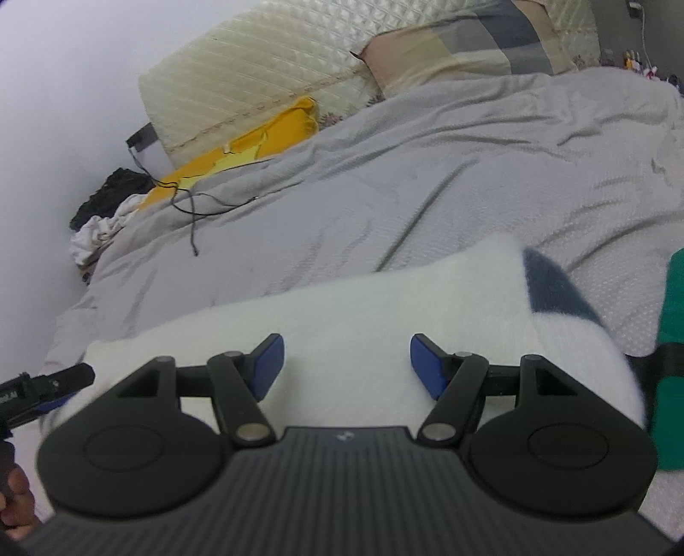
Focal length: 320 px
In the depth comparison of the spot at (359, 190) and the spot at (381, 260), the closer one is the spot at (381, 260).
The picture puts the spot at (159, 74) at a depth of 35 inches.
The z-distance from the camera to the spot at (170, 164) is 46 inches.
